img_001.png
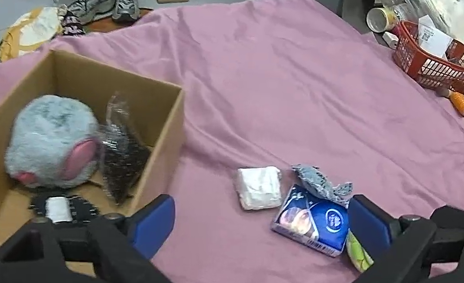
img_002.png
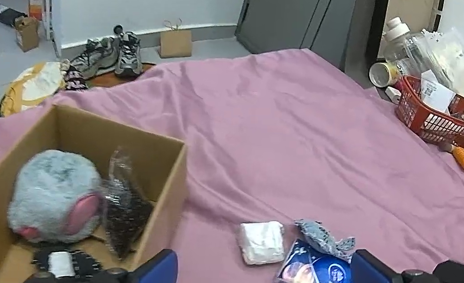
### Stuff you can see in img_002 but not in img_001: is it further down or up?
up

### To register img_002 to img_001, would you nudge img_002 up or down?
up

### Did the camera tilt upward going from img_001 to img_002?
yes

